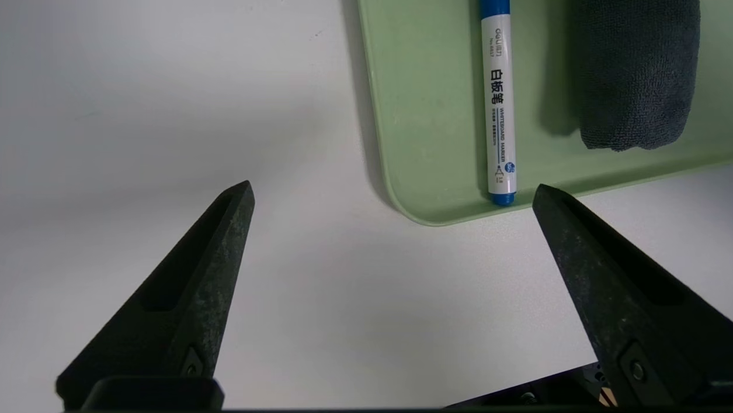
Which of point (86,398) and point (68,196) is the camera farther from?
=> point (68,196)
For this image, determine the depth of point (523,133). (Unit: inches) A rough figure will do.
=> 9
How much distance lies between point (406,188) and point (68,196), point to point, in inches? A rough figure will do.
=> 7
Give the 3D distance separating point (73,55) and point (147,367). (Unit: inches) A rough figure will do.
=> 8
